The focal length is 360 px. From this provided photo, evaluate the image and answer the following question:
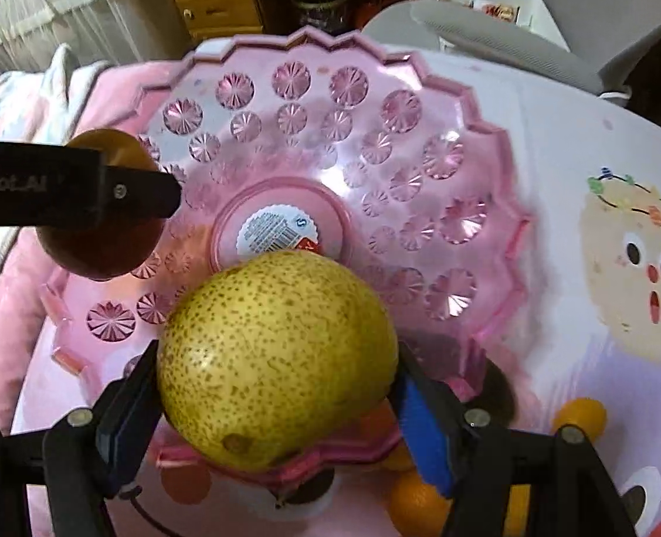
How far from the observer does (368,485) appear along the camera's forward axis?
6.91 inches

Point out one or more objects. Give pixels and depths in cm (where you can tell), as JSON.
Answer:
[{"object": "apple", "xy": [98, 251], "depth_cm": 12.0}, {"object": "cartoon cloth", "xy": [640, 269]}, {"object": "speckled yellow pear", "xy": [277, 363], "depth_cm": 8.2}]

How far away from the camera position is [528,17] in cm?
55.2

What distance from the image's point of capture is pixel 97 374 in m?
0.145

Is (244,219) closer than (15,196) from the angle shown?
No

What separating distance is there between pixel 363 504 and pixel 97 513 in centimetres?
16.8

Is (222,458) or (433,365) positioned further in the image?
(433,365)

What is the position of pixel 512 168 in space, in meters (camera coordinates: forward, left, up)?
(0.163, -0.095, 0.049)

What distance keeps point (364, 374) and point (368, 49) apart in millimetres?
212

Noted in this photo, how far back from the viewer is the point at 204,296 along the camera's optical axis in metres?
0.094

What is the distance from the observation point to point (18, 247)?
410 mm

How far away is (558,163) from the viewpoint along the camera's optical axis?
0.243 meters

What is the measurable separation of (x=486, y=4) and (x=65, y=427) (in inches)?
35.07

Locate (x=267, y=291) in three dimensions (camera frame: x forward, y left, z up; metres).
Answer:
(0.091, 0.016, -0.006)

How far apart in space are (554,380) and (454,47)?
1.052 feet

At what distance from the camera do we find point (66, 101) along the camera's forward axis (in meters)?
0.520

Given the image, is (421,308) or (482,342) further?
(421,308)

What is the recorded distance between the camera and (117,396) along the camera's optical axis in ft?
0.249
